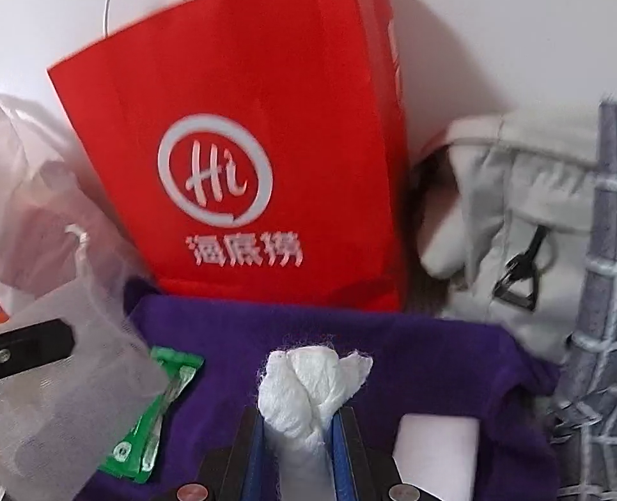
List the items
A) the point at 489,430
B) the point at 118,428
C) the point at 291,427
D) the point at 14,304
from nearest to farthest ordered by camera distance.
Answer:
the point at 291,427 → the point at 118,428 → the point at 489,430 → the point at 14,304

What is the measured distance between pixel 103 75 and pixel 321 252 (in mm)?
198

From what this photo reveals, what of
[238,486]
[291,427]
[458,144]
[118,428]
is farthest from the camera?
[458,144]

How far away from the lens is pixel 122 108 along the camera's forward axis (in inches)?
9.35

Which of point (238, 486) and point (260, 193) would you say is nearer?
point (238, 486)

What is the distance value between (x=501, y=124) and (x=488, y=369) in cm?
15.5

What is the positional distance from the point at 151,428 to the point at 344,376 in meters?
0.229

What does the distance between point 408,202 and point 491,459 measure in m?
0.191

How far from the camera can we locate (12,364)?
12.4 cm

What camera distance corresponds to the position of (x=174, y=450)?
10.11 inches

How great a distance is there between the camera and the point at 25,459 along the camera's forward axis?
12.4 cm

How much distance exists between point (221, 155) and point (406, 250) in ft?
0.481

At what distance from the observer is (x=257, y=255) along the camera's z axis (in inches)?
11.43

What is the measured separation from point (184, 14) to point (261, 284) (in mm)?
206

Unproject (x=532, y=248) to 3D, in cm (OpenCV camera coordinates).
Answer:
(14.5, -0.6, 22.8)

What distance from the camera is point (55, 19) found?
30.8cm

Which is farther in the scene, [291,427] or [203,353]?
[203,353]

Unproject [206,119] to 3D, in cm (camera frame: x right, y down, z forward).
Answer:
(-6.1, -8.3, 23.0)

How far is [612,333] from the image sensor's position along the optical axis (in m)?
0.159

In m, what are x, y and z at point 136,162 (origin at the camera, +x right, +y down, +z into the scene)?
(-0.123, -0.068, 0.265)

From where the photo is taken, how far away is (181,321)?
13.25 inches

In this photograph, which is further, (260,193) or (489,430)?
(260,193)

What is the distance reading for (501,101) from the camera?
284mm
